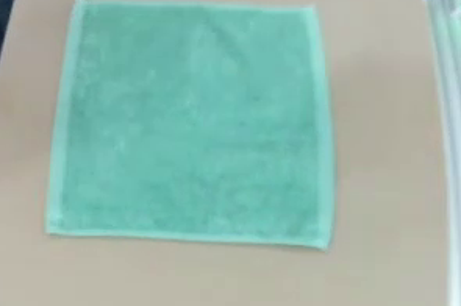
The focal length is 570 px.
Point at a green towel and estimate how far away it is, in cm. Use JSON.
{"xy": [192, 131], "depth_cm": 69.1}
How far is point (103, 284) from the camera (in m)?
0.66
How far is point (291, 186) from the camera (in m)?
0.66
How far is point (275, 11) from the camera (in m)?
0.72
